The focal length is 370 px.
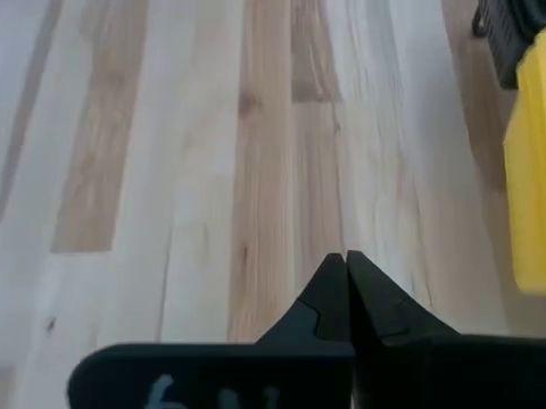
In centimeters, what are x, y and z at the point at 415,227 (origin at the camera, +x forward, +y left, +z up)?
(24.4, -9.8, -1.6)

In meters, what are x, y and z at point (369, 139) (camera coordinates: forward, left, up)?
(0.274, -0.073, 0.050)

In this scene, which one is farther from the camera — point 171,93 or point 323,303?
point 171,93

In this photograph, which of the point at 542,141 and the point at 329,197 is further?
the point at 329,197

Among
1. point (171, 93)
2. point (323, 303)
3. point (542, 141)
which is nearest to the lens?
point (323, 303)

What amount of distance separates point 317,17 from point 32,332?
1.091ft

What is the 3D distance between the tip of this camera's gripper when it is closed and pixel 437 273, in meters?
0.153

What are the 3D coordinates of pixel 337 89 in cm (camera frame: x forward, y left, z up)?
(29.6, -5.3, 9.4)

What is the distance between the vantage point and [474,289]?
0.224 meters

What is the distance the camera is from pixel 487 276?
0.225m

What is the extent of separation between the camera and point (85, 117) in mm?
324

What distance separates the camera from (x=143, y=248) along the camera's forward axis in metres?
0.272

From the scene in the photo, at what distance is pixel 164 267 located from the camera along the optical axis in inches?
10.38

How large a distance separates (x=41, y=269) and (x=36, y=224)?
0.122ft

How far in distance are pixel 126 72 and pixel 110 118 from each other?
0.049 metres

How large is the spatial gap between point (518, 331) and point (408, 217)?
0.312 ft

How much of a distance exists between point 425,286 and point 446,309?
0.018 metres

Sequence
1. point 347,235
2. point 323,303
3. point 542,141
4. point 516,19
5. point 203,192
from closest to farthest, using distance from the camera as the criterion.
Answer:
point 323,303, point 542,141, point 516,19, point 347,235, point 203,192

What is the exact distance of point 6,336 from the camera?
0.264 meters

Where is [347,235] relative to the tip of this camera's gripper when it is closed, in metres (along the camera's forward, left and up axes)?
(0.143, -0.032, -0.003)

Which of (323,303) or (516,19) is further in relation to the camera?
(516,19)

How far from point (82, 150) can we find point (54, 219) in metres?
0.060

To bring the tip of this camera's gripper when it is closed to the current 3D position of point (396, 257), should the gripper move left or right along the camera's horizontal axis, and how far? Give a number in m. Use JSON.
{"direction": "right", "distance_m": 0.063}

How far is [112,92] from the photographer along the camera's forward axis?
1.083 feet

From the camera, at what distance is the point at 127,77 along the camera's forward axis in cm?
33.4

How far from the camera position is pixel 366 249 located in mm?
245

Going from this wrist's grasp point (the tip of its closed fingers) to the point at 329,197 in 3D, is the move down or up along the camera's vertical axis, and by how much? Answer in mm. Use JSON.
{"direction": "up", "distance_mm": 24}
